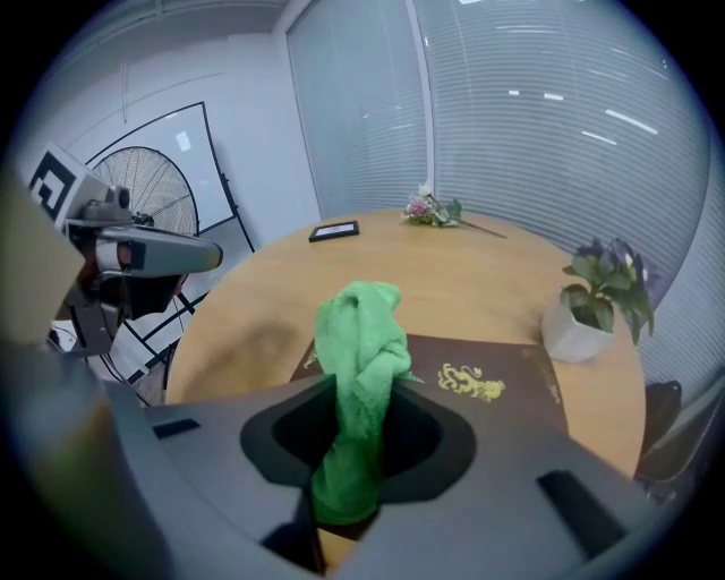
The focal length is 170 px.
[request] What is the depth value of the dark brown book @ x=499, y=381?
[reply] About 10.1 cm
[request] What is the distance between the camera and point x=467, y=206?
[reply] About 61.2 cm
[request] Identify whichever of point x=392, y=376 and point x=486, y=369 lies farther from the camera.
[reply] Point x=486, y=369
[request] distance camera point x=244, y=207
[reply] About 110.3 cm
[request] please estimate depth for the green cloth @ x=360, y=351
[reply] About 9.4 cm
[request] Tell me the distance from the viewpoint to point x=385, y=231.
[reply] About 48.3 cm
